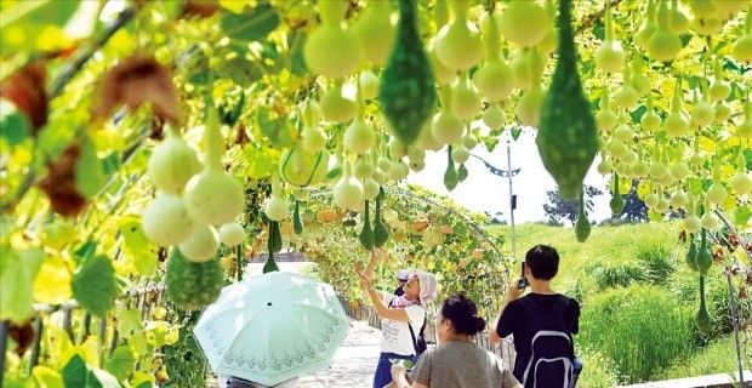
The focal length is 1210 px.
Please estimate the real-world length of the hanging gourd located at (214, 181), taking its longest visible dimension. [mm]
241 millimeters
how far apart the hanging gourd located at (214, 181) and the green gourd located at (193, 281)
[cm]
33.6 centimeters
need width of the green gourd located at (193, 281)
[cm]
12.0 centimeters
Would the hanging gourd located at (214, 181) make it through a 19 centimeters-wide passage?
yes
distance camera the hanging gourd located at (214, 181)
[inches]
90.7 inches
